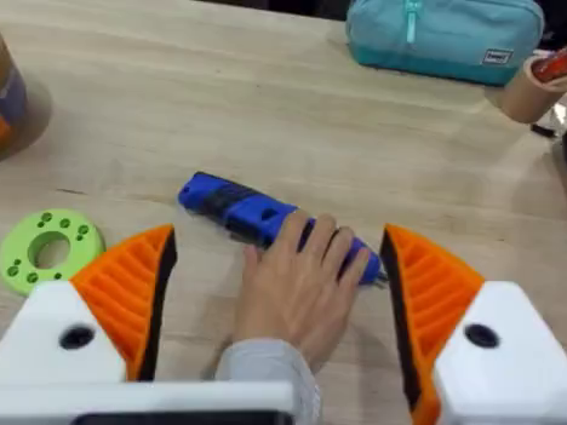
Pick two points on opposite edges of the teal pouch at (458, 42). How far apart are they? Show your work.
True span ≈ 20.9 cm
Edges: (349, 42), (538, 42)
Span in the image = 538 - 349 = 189 px
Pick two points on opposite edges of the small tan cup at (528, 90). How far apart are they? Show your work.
True span ≈ 5.6 cm
Edges: (514, 76), (548, 110)
Span in the image = sqrt((548 - 514)^2 + (110 - 76)^2) = 48 px
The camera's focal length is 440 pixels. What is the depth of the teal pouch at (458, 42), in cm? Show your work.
Distance = focal length * true span / span in the image = 440 * 20.9 / 189 = 48.7 cm
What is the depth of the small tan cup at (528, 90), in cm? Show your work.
Distance = focal length * true span / span in the image = 440 * 5.6 / 48 = 51.3 cm
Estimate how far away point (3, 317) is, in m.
0.43
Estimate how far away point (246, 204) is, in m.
0.43
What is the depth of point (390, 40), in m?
0.50
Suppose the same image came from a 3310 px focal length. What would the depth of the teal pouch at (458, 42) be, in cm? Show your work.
Distance = focal length * true span / span in the image = 3310 * 20.9 / 189 = 366.0 cm
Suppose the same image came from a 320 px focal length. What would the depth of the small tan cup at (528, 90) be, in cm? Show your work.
Distance = focal length * true span / span in the image = 320 * 5.6 / 48 = 37.3 cm
